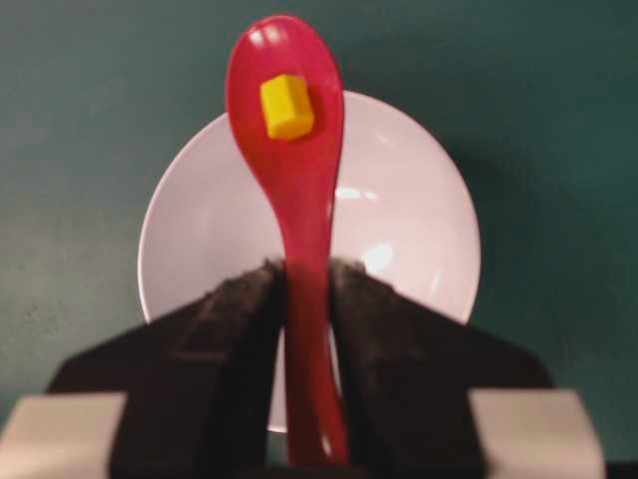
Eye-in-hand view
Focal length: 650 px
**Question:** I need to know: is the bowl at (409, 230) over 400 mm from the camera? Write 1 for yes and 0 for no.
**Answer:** 0

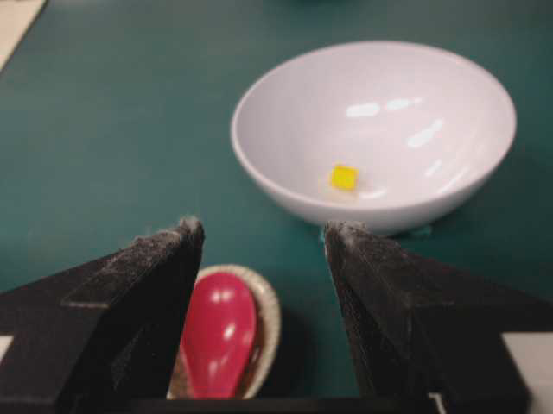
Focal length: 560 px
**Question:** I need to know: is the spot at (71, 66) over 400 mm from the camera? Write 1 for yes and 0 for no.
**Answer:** 1

